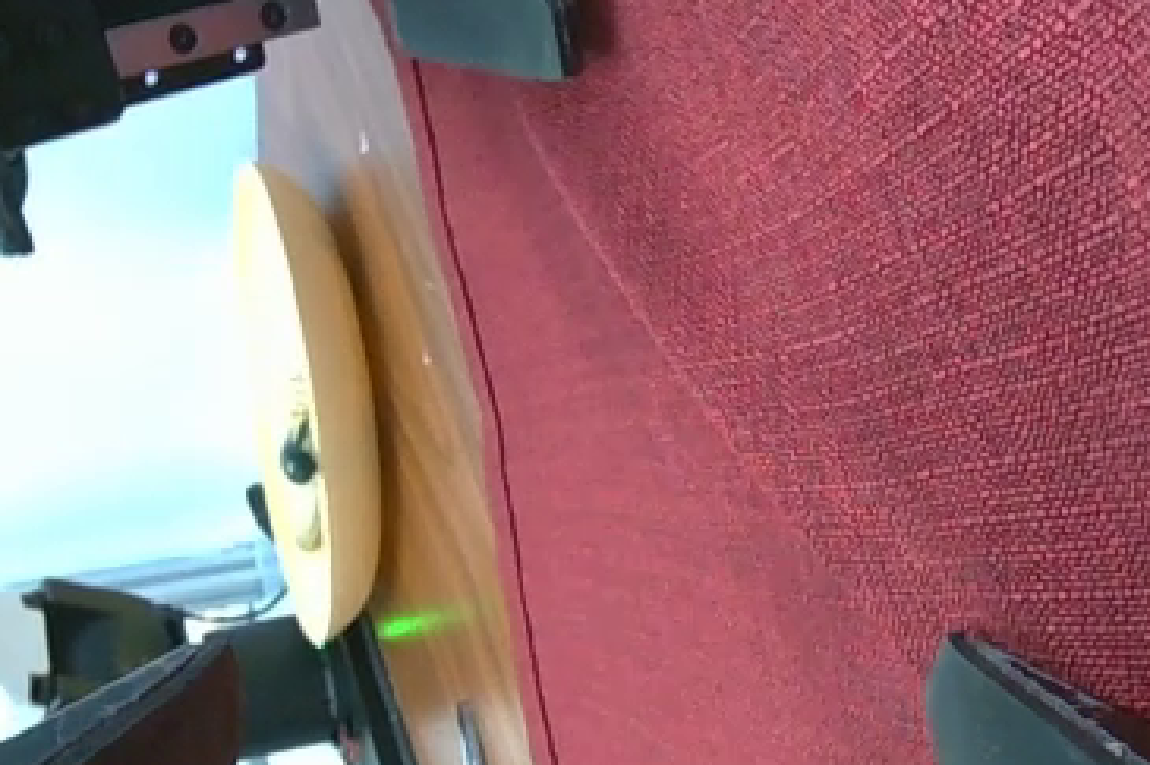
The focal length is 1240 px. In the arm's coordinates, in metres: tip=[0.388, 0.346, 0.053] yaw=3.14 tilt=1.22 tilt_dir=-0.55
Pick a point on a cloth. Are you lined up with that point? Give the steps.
Cloth: pixel (1038, 231)
Spot straight below the gripper: (872, 601)
Offset right in the image ≈ 0.025 m
Offset up in the image ≈ 0.052 m
Image right, in the arm's axes = (cos(yaw), sin(yaw)) = (cos(3.14), sin(3.14)) = (-1.000, 0.002)
Image up, in the arm's axes = (-sin(yaw), cos(yaw)) = (-0.002, -1.000)
Move = offset right * image right + offset up * image up = 0.025 * (-1.000, 0.002) + 0.052 * (-0.002, -1.000) = (-0.025, -0.052) m
New position = tip + move = (0.388, 0.346) + (-0.025, -0.052) = (0.363, 0.294) m
Length of the move = sqrt((-0.025)^2 + (-0.052)^2) = 0.058 m
Lined up (within 0.02 m)? 0.058 >= 0.02, so no
